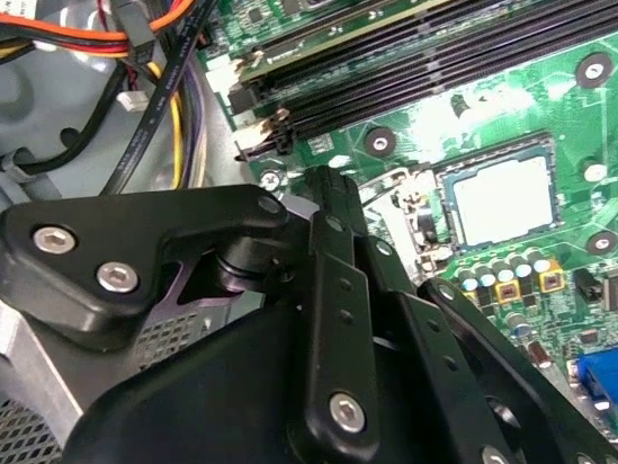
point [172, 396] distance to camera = 6.1 centimetres.
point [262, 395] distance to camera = 6.9 centimetres.
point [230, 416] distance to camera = 6.3 centimetres.
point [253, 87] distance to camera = 13.9 centimetres.
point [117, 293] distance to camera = 6.9 centimetres.
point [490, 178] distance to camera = 17.0 centimetres.
